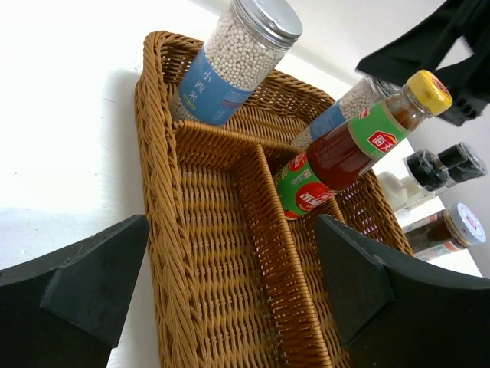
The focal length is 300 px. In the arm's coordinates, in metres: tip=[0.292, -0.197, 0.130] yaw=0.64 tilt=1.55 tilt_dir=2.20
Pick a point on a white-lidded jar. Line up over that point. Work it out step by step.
White-lidded jar: at (256, 32)
Where the gripper would land: (182, 261)
Offset right in the image ≈ -0.001 m
Offset up in the image ≈ 0.142 m
Image right, in the arm's axes = (cos(yaw), sin(yaw)) = (cos(0.64), sin(0.64)) = (0.802, 0.597)
Image up, in the arm's axes = (-sin(yaw), cos(yaw)) = (-0.597, 0.802)
Move = offset right × image right + offset up × image up = -0.001 × (0.802, 0.597) + 0.142 × (-0.597, 0.802) = (-0.086, 0.113) m
Target = tip + move = (0.292, -0.197) + (-0.086, 0.113) = (0.206, -0.084) m
Distance to move = √((-0.086)² + 0.113²) = 0.142 m
Lined up already (within 0.02 m)? 0.142 ≥ 0.02, so no
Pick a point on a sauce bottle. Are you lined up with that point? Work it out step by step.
Sauce bottle: at (334, 161)
Where the gripper would land: (182, 261)
Offset right in the image ≈ 0.101 m
Offset up in the image ≈ 0.094 m
Image right, in the arm's axes = (cos(yaw), sin(yaw)) = (cos(0.64), sin(0.64)) = (0.802, 0.597)
Image up, in the arm's axes = (-sin(yaw), cos(yaw)) = (-0.597, 0.802)
Move = offset right × image right + offset up × image up = 0.101 × (0.802, 0.597) + 0.094 × (-0.597, 0.802) = (0.025, 0.136) m
Target = tip + move = (0.292, -0.197) + (0.025, 0.136) = (0.317, -0.061) m
Distance to move = √(0.025² + 0.136²) = 0.138 m
Lined up (within 0.02 m)? 0.138 ≥ 0.02, so no
